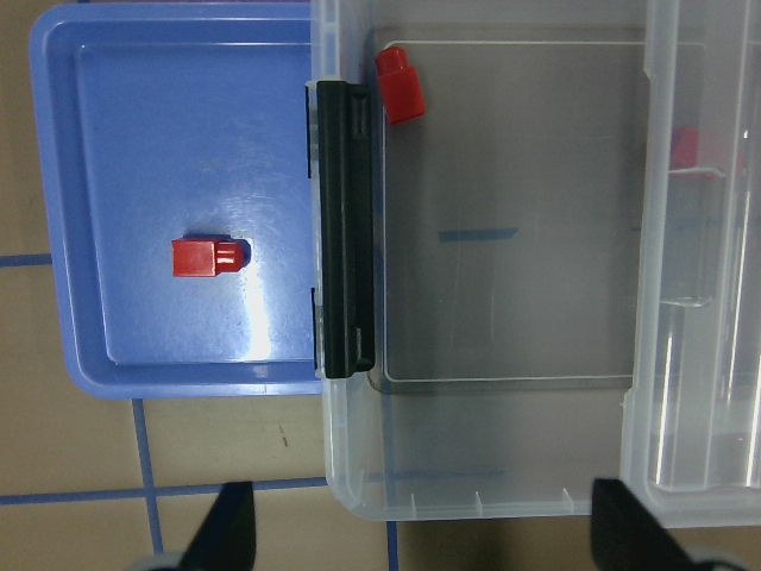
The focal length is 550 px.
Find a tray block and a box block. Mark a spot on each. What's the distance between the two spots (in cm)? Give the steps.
Tray block: pixel (205, 256), depth ≈ 47.8 cm
Box block: pixel (401, 82), depth ≈ 45.0 cm
Gap across the image ≈ 22.0 cm
Depth gap = 47.8 − 45.0 = 2.8 cm
Straight-line distance = √(gap across the image² + depth gap²) = √(22.0² + 2.8²) = 22.2 cm
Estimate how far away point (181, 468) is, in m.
0.543
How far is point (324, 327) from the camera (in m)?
0.345
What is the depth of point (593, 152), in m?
0.498
